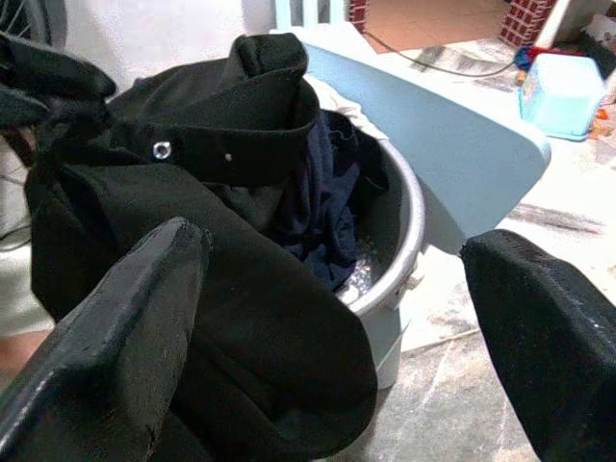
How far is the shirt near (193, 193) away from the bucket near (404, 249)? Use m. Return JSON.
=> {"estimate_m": 0.192}
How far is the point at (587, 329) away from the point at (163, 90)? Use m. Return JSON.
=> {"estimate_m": 0.366}
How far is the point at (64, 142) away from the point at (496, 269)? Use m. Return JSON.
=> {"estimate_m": 0.274}
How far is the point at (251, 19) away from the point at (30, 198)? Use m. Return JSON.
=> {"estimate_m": 1.140}
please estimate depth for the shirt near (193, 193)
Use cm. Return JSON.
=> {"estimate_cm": 26.3}
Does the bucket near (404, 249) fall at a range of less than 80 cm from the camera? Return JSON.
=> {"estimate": true}
